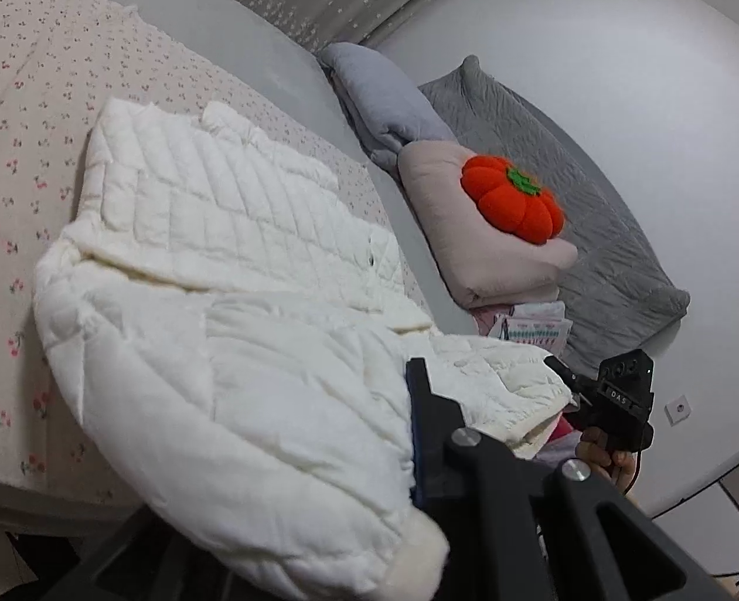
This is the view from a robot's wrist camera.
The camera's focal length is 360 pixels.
- Which is nearer to the camera, would you say: the spot at 585,237 or the spot at 460,19? Format: JSON
- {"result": "spot at 585,237"}
- How far into the scene is the spot at 689,370, counting from the camera (m)? Roughly is fine. Format: JSON
- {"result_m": 0.9}
- camera to the spot at 303,17 distance pls
I need it in m. Roughly is fine. Format: JSON
- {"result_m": 2.0}
- Is the distance from the camera to the spot at 414,55 greater than the distance to the spot at 385,102? Format: JSON
- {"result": true}
- Find the distance between the spot at 414,55 and the spot at 303,17. I need it in m. Roughly is fine. Format: JSON
- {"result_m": 0.9}
- How far off is the spot at 385,102 from the spot at 585,237 (m)? Roughly is fine. Format: JSON
- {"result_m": 0.9}
